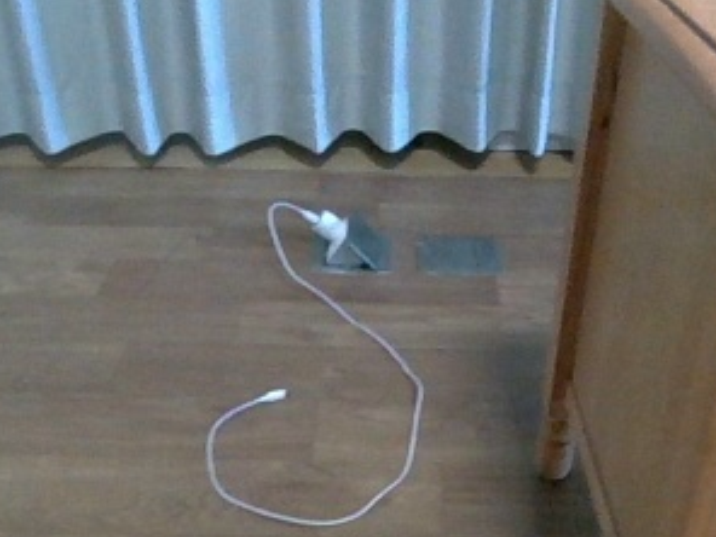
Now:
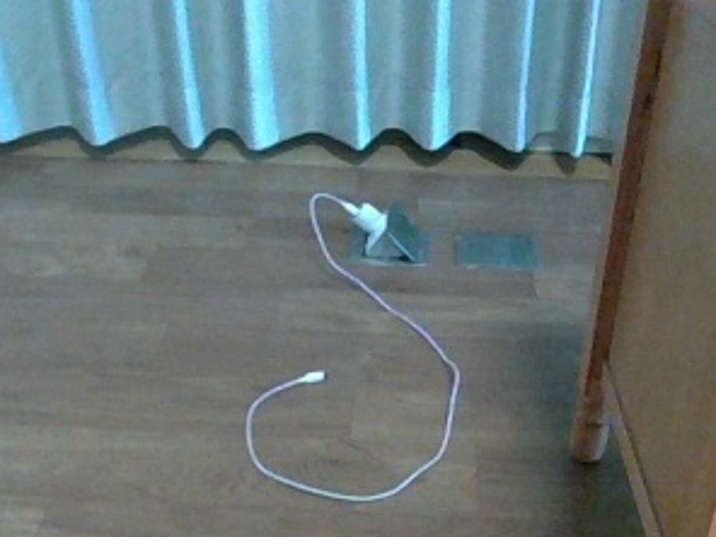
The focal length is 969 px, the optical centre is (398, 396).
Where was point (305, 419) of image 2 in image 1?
[267, 440]
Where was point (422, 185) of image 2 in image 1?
[383, 187]
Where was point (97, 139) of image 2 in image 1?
[51, 146]
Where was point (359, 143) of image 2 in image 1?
[318, 146]
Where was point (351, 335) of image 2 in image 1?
[313, 349]
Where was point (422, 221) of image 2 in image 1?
[383, 226]
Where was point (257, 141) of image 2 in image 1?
[214, 146]
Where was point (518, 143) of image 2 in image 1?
[479, 143]
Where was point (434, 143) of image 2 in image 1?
[394, 145]
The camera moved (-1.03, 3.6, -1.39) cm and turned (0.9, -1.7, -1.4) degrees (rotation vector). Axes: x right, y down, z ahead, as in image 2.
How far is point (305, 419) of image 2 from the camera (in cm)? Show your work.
Match in image 1: (267, 440)
Lens distortion: small
With the camera's turn undone = (267, 440) rotated by (-0.9, 1.7, 1.4) degrees = (295, 452)
Parallax in y = 452 - 419 = 33 px
Pixels from centre = 452 - 396 = 56 px
Depth = (focal length × move down - pixels from centre × move ahead) / parallax = (969 × 3.6 - 56 × (-1.39)) / 33 = (3488.4 - (-77.84)) / 33 = 3566.24 / 33 = 108.1 cm
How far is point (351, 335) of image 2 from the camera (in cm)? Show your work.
Match in image 1: (313, 349)
Lens distortion: small
With the camera's turn undone = (313, 349) rotated by (-0.9, 1.7, 1.4) degrees = (343, 363)
Parallax in y = 363 - 335 = 28 px
Pixels from centre = 363 - 396 = -33 px
Depth = (focal length × move down - pixels from centre × move ahead) / parallax = (969 × 3.6 - (-33) × (-1.39)) / 28 = (3488.4 - 45.87) / 28 = 3442.53 / 28 = 122.9 cm
